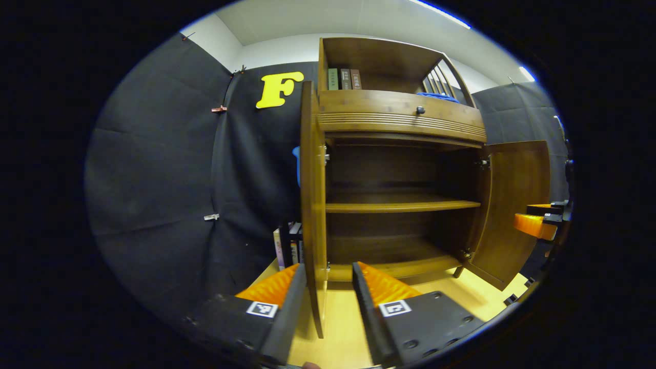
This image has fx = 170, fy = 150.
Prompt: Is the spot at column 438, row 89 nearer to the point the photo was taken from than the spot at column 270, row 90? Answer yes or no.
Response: yes

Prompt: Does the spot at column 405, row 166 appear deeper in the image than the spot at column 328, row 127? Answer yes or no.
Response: yes

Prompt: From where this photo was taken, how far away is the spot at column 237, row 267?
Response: 36 inches

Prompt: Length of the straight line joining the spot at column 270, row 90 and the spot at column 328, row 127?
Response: 29 inches

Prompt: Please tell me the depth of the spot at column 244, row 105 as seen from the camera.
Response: 32 inches

